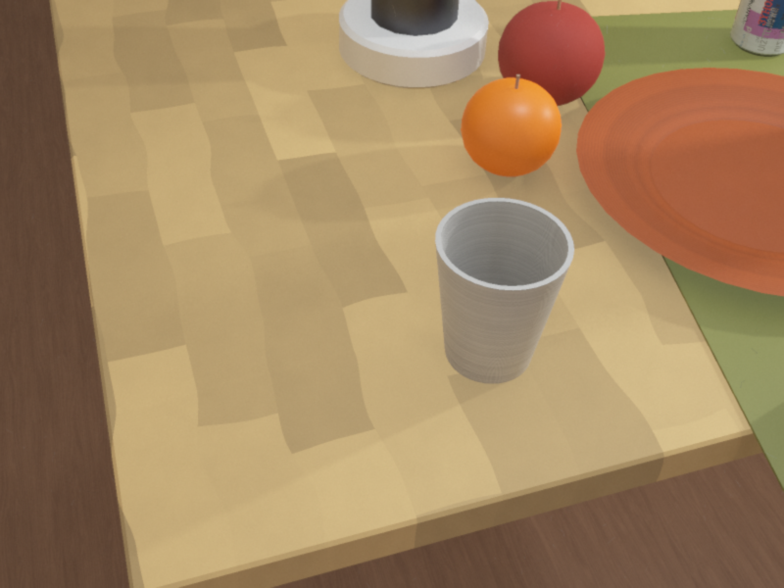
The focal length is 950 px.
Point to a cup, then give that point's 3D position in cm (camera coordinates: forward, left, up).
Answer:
(498,255), at (55.1, -6.2, 2.3)

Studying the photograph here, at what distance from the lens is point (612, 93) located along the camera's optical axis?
29.04 inches

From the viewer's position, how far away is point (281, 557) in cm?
46.7

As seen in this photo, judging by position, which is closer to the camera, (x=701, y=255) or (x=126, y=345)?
(x=126, y=345)

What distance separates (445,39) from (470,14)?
0.048 metres

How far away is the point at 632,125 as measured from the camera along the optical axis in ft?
2.352

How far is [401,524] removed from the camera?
0.481 meters

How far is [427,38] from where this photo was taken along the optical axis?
0.755m

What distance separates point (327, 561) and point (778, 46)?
0.596m

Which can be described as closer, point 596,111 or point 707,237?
point 707,237

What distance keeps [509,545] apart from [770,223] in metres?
0.965

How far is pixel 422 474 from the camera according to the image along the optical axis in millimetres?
502

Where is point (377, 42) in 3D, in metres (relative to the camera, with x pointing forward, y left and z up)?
(0.749, 0.011, 0.199)

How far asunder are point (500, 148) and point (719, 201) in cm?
16.1

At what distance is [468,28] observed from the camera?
2.521 feet

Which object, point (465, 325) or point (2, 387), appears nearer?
point (465, 325)

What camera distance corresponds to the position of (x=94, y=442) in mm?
1618

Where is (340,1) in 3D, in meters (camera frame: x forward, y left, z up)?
(0.867, 0.047, 0.268)
